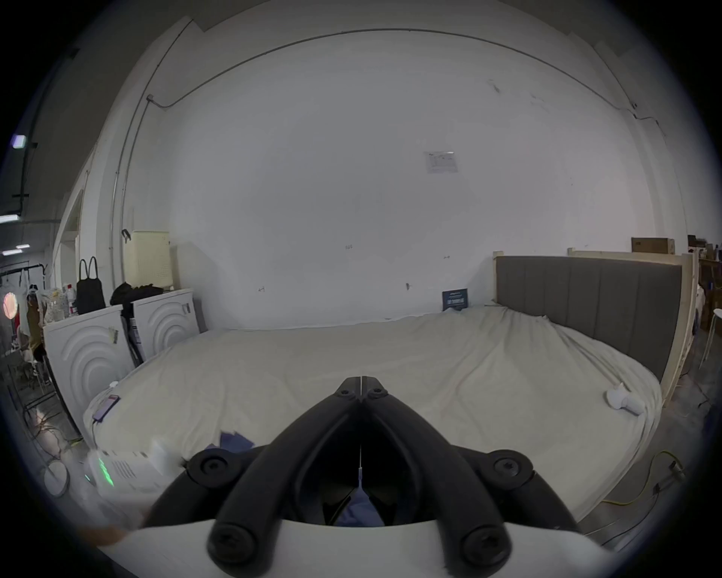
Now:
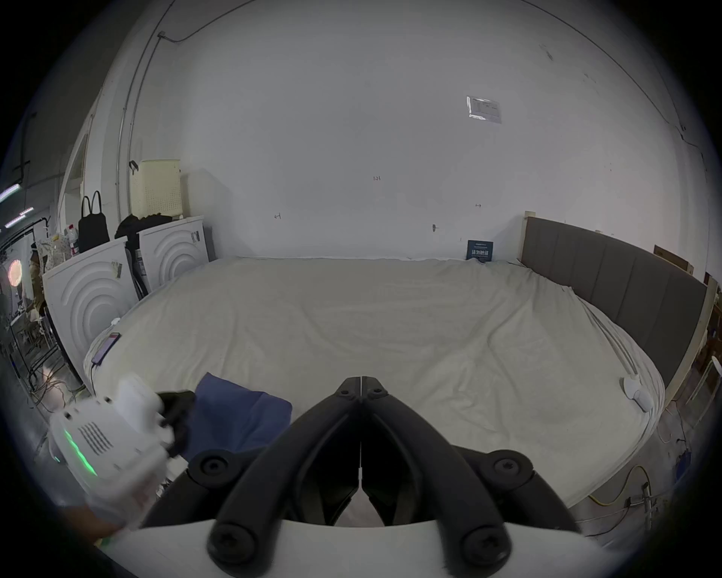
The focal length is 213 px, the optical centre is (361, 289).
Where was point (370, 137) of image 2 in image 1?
[339, 208]
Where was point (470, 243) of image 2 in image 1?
[445, 294]
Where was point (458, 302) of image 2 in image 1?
[429, 357]
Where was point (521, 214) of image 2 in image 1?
[490, 255]
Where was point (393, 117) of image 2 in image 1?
[358, 186]
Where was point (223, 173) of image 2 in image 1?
[209, 248]
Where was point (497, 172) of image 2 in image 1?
[460, 221]
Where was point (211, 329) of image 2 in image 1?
[204, 398]
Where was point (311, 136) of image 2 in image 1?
[285, 211]
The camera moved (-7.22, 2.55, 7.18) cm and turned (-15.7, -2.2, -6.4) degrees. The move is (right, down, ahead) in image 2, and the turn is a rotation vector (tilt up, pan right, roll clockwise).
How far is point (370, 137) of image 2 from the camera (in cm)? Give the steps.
Same point in image 1: (339, 208)
Lens distortion: too large to triangulate
Estimated depth ≈ 104.2 cm
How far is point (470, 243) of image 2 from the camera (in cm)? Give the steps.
Same point in image 1: (445, 294)
Lens distortion: too large to triangulate
Estimated depth ≈ 120.1 cm
